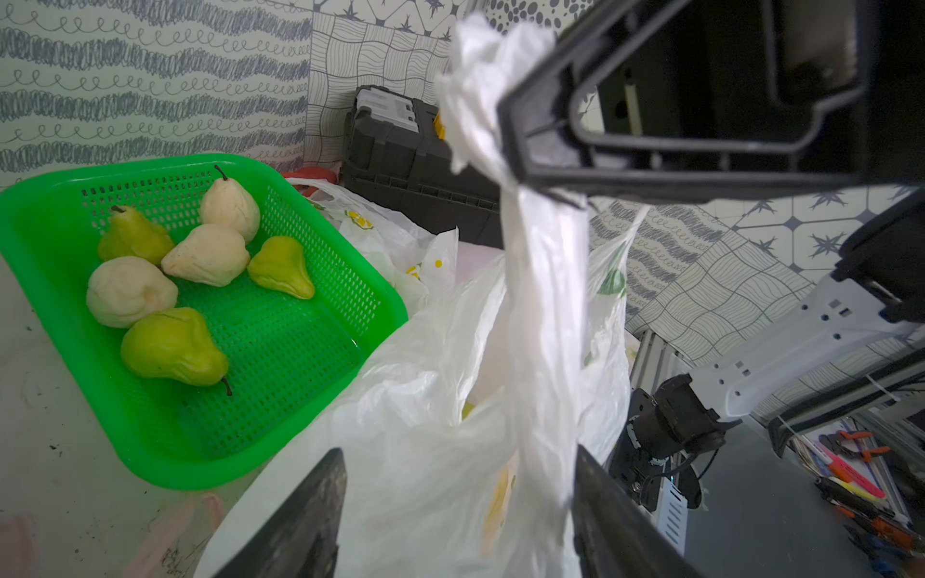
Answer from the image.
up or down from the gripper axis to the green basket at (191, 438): down
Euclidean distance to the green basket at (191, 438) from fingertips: 0.354 metres
